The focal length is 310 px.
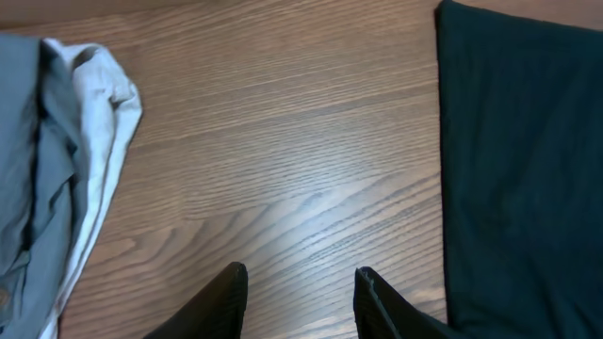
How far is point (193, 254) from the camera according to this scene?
291 millimetres

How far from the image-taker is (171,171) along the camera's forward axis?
1.011ft

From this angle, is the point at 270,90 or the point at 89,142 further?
the point at 270,90

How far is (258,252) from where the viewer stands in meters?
0.30

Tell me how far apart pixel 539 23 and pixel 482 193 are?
0.848 feet

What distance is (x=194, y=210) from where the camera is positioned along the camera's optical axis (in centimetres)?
30.1

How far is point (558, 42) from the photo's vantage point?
1.302 feet

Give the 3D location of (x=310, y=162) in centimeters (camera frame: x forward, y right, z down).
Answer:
(32.5, 0.8, -0.8)

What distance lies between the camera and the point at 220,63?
34.4 centimetres

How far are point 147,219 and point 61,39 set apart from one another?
22.7 cm

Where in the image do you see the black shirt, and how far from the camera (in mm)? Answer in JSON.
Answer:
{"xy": [518, 161], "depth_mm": 349}

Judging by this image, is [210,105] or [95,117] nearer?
[95,117]

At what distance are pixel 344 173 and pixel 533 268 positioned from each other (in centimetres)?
22.2

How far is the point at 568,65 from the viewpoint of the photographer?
39.0 centimetres

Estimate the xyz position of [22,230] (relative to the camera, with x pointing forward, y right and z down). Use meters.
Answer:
(0.219, -0.203, 0.043)

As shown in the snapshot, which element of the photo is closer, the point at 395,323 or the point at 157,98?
the point at 395,323

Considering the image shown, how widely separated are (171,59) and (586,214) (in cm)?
49.6

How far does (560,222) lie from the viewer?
33.5 centimetres
